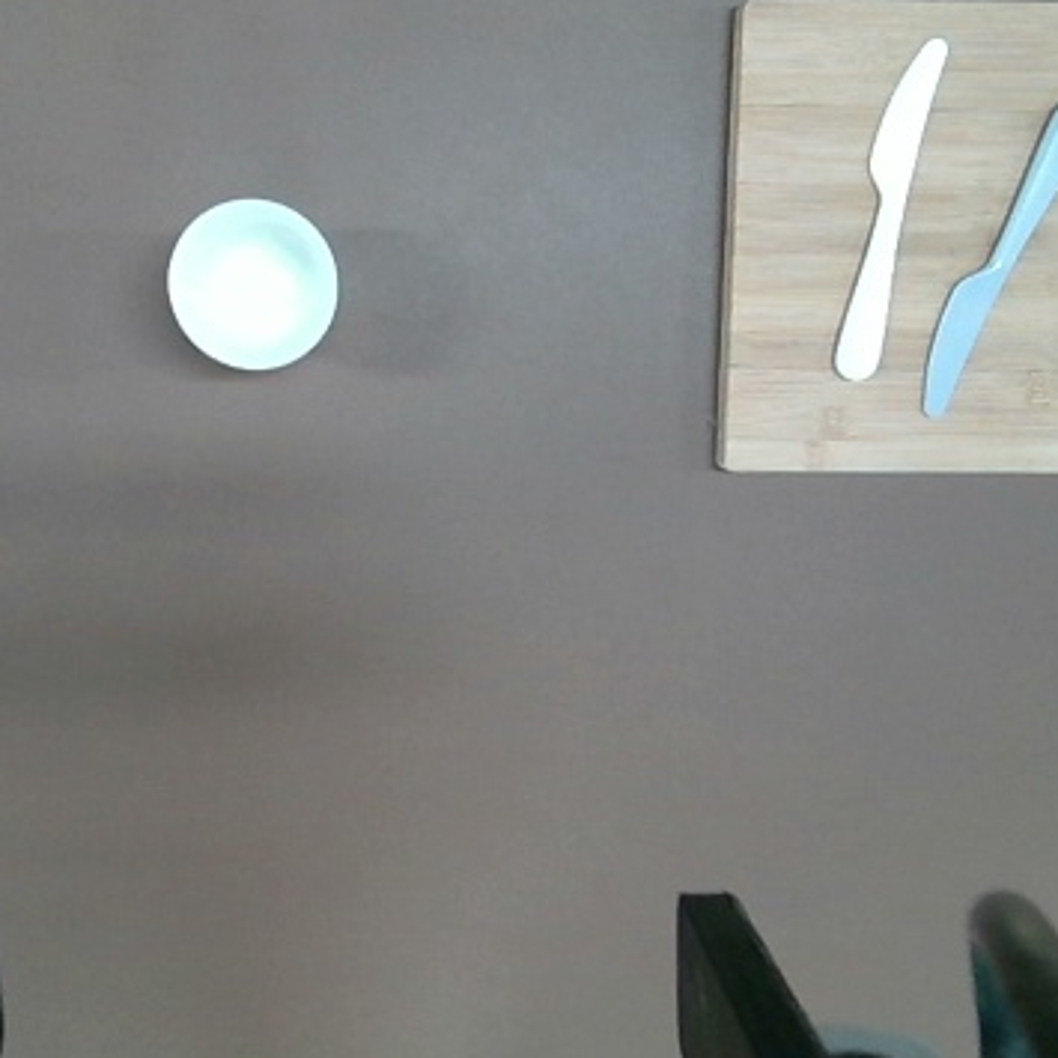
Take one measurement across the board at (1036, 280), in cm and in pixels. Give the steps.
True size ≈ 23.8 cm
Edges: (1034, 473), (1041, 5)
Apparent size = sqrt((1041 - 1034)^2 + (473 - 5)^2) = 468 px
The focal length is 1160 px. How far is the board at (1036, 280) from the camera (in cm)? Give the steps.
Distance from the camera = focal length * true size / apparent size = 1160 * 23.8 / 468 = 59.0 cm
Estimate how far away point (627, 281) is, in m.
0.60
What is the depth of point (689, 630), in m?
0.63
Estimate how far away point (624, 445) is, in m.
0.61
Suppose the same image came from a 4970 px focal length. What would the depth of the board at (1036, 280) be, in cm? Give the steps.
Distance from the camera = focal length * true size / apparent size = 4970 * 23.8 / 468 = 252.7 cm
